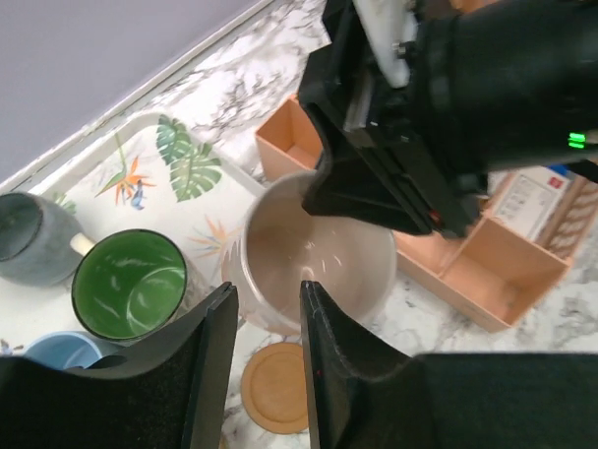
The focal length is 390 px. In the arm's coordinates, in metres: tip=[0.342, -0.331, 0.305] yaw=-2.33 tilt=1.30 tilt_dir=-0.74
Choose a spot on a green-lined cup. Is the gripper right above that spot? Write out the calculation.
Green-lined cup: at (131, 280)
Going straight down, the gripper lands at: (276, 312)
Error right in the picture ≈ -0.176 m
Error up in the picture ≈ 0.089 m
Picture right, in the arm's axes = (cos(yaw), sin(yaw)) = (cos(-2.33), sin(-2.33)) = (-0.688, -0.725)
Picture up, in the arm's axes = (-sin(yaw), cos(yaw)) = (0.725, -0.688)
Move = error right * picture right + error up * picture up = -0.176 * (-0.688, -0.725) + 0.089 * (0.725, -0.688) = (0.186, 0.066) m
Goal = tip + move = (0.342, -0.331) + (0.186, 0.066) = (0.528, -0.265) m
Distance to move = sqrt(0.186^2 + 0.066^2) = 0.197 m
Lined up (within 0.02 m)? 0.197 >= 0.02, so no
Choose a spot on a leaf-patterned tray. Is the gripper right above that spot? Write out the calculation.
Leaf-patterned tray: at (150, 176)
Going straight down, the gripper lands at: (276, 312)
Error right in the picture ≈ -0.187 m
Error up in the picture ≈ 0.240 m
Picture right, in the arm's axes = (cos(yaw), sin(yaw)) = (cos(-2.33), sin(-2.33)) = (-0.688, -0.725)
Picture up, in the arm's axes = (-sin(yaw), cos(yaw)) = (0.725, -0.688)
Move = error right * picture right + error up * picture up = -0.187 * (-0.688, -0.725) + 0.240 * (0.725, -0.688) = (0.303, -0.030) m
Goal = tip + move = (0.342, -0.331) + (0.303, -0.030) = (0.645, -0.361) m
Distance to move = sqrt(0.303^2 + (-0.030)^2) = 0.304 m
Lined up (within 0.02 m)? 0.304 >= 0.02, so no
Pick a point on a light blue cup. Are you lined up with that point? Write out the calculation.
Light blue cup: at (61, 350)
Going straight down, the gripper lands at: (276, 312)
Error right in the picture ≈ -0.232 m
Error up in the picture ≈ 0.015 m (measured parallel to the ground, though from here the point appears below the landing spot)
Picture right, in the arm's axes = (cos(yaw), sin(yaw)) = (cos(-2.33), sin(-2.33)) = (-0.688, -0.725)
Picture up, in the arm's axes = (-sin(yaw), cos(yaw)) = (0.725, -0.688)
Move = error right * picture right + error up * picture up = -0.232 * (-0.688, -0.725) + 0.015 * (0.725, -0.688) = (0.170, 0.158) m
Goal = tip + move = (0.342, -0.331) + (0.170, 0.158) = (0.512, -0.173) m
Distance to move = sqrt(0.170^2 + 0.158^2) = 0.232 m
Lined up (within 0.02 m)? 0.232 >= 0.02, so no
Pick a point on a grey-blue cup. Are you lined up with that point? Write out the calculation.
Grey-blue cup: at (22, 233)
Going straight down, the gripper lands at: (276, 312)
Error right in the picture ≈ -0.285 m
Error up in the picture ≈ 0.131 m
Picture right, in the arm's axes = (cos(yaw), sin(yaw)) = (cos(-2.33), sin(-2.33)) = (-0.688, -0.725)
Picture up, in the arm's axes = (-sin(yaw), cos(yaw)) = (0.725, -0.688)
Move = error right * picture right + error up * picture up = -0.285 * (-0.688, -0.725) + 0.131 * (0.725, -0.688) = (0.291, 0.116) m
Goal = tip + move = (0.342, -0.331) + (0.291, 0.116) = (0.633, -0.215) m
Distance to move = sqrt(0.291^2 + 0.116^2) = 0.313 m
Lined up (within 0.02 m)? 0.313 >= 0.02, so no
